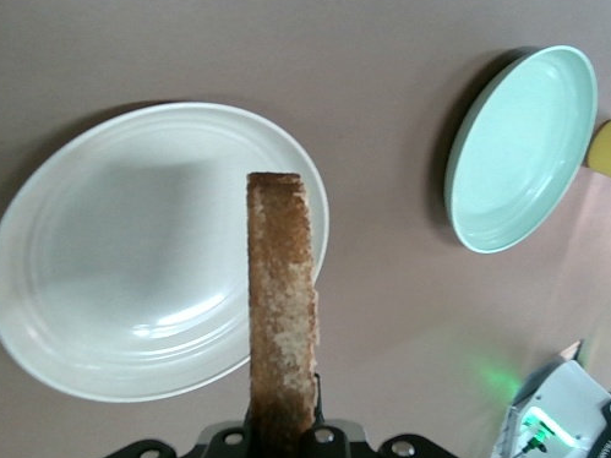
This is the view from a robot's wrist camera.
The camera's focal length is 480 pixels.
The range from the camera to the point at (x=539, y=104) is 0.436 metres.
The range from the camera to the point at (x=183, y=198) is 0.286 metres.
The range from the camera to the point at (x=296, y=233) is 0.134 metres.
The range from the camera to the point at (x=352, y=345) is 0.456 metres.
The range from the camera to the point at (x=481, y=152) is 0.425 metres.
